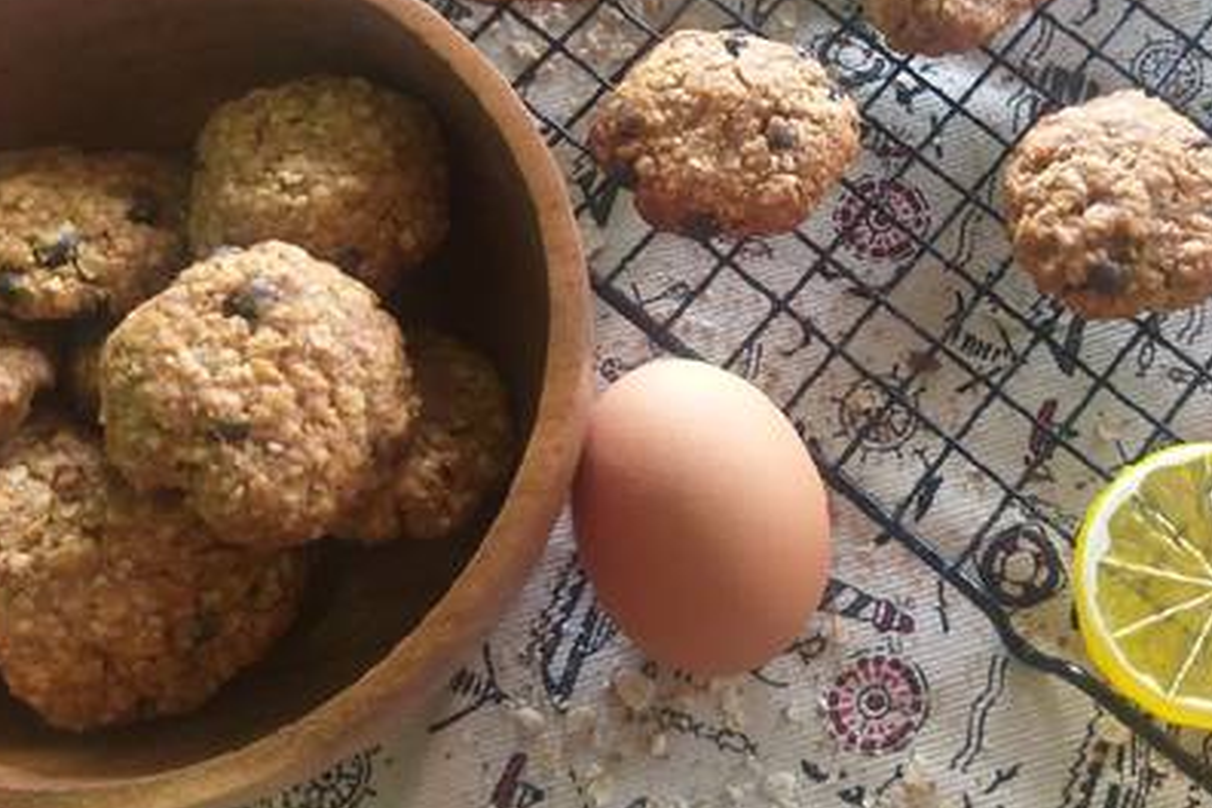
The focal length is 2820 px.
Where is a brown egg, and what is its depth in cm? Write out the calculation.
Location: (702, 518)
Edge pixels: (653, 362), (745, 671)
Apparent span = √((745 - 653)² + (671 - 362)²) = 322 px
Physical span ≈ 5.5 cm
Distance from the camera = focal length × physical span / apparent span = 2820 × 5.5 / 322 = 48.2 cm
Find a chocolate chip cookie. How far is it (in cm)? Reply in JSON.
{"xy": [133, 610], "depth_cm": 45.6}
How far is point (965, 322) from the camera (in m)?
0.544
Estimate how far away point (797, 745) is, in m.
0.514
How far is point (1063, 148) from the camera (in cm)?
52.6
